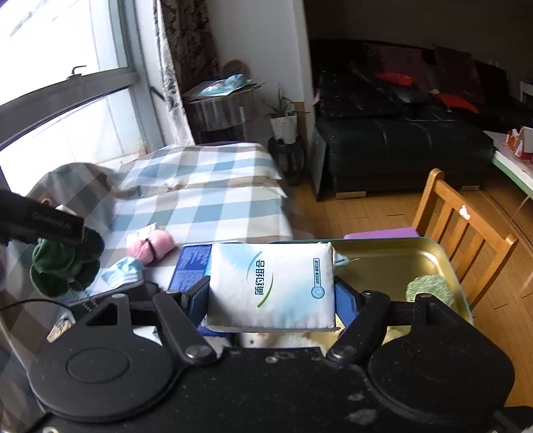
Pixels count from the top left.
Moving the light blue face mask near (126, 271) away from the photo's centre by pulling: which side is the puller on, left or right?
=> left
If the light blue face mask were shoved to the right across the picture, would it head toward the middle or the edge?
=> the middle
